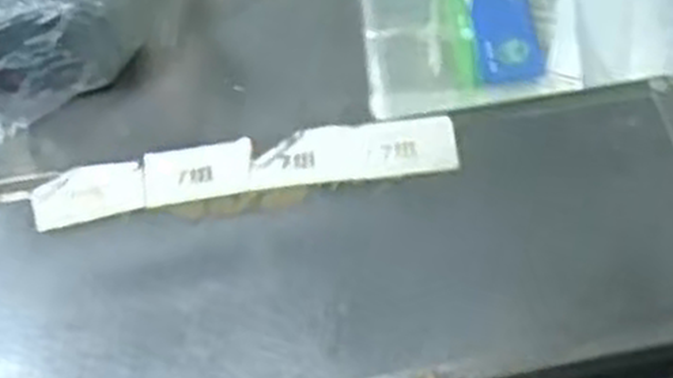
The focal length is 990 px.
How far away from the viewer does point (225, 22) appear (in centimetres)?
88.1

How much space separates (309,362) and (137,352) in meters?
0.085

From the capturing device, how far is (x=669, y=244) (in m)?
0.509

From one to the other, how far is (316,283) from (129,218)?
0.376ft

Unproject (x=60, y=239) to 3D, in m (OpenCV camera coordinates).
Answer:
(-0.146, 0.028, 0.562)

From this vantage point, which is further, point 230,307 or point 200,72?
point 200,72

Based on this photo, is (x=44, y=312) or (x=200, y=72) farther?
(x=200, y=72)

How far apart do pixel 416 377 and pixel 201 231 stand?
14.4cm

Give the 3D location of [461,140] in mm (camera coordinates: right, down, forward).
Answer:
(72, -28, 570)

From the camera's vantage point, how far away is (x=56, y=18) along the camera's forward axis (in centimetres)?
79.8

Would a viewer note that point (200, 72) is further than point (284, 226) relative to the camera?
Yes

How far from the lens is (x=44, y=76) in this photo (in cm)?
81.3

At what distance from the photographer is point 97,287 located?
1.754 feet

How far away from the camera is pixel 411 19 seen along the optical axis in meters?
0.848

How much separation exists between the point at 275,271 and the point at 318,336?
0.044 metres

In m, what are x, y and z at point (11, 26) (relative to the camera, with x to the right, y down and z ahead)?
(-0.240, -0.122, 0.799)

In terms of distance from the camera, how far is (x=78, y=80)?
0.823 m

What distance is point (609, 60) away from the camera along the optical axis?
0.753 m

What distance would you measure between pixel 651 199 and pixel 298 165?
200 millimetres

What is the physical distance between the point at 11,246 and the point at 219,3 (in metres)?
0.387

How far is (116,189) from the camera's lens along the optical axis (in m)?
0.578
